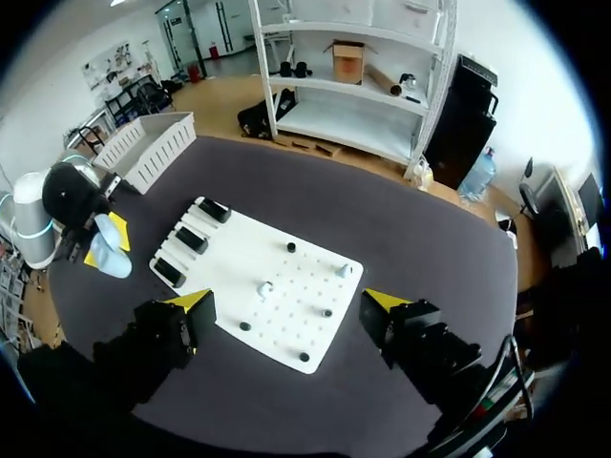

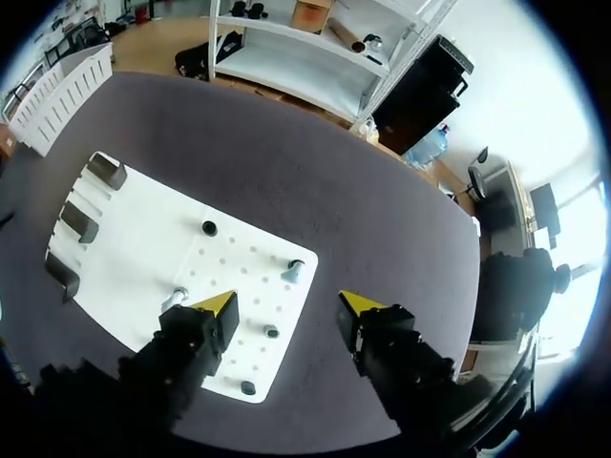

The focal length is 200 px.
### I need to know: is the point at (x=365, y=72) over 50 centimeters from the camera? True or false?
True.

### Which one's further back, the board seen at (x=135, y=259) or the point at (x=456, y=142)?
The point at (x=456, y=142).

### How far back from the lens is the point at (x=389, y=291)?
Roughly 20.1 centimeters.

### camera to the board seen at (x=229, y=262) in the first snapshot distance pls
Roughly 26.8 centimeters.

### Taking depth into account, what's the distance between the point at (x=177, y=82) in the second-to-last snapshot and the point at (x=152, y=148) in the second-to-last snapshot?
Roughly 440.5 centimeters.

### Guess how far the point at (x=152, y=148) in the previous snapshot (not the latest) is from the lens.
Roughly 33.9 centimeters.

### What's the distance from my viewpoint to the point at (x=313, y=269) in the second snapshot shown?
Roughly 17.9 centimeters.

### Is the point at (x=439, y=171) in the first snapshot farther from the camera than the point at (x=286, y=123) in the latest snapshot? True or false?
True.

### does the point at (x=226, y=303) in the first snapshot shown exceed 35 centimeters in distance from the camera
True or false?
False.

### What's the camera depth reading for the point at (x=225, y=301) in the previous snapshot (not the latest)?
Roughly 23.8 centimeters.

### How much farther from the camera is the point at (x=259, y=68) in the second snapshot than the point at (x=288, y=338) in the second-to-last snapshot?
90.7 centimeters.

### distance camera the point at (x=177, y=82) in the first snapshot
Roughly 296.3 centimeters.

